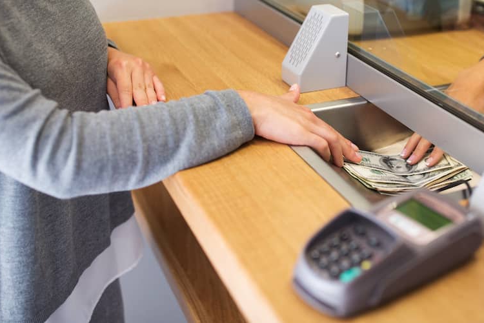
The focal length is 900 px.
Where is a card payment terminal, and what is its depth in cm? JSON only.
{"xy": [384, 252], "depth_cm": 74.7}
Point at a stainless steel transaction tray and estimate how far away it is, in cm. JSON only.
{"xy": [362, 135], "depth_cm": 116.4}
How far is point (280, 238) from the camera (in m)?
0.833
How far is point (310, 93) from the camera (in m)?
1.157
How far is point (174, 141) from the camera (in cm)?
90.2
